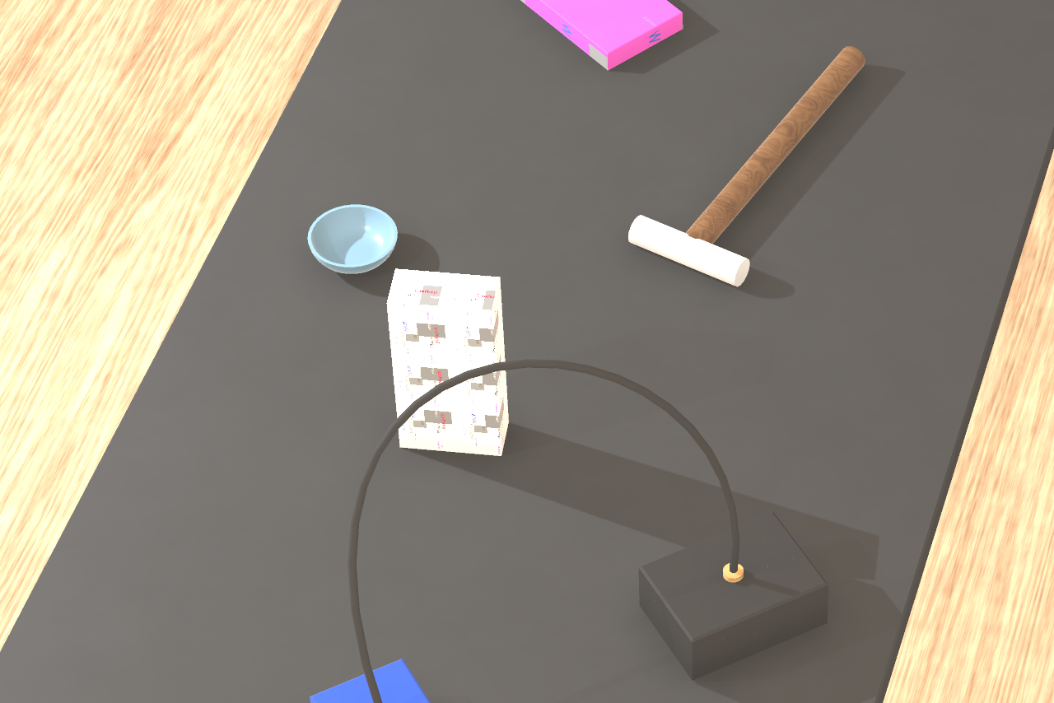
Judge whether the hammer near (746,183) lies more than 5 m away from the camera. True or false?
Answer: false
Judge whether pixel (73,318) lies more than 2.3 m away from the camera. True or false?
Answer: true
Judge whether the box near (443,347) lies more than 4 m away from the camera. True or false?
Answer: false
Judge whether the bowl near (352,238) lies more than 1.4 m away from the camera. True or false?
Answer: true
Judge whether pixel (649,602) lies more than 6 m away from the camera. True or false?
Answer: false
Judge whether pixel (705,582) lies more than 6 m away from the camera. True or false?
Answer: false
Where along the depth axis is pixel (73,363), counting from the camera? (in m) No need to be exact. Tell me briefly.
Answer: Pixel (73,363) appears at a camera distance of 4.5 m.
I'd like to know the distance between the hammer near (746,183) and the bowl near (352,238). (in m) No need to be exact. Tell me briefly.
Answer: The hammer near (746,183) and the bowl near (352,238) sit about 0.4 m from each other.
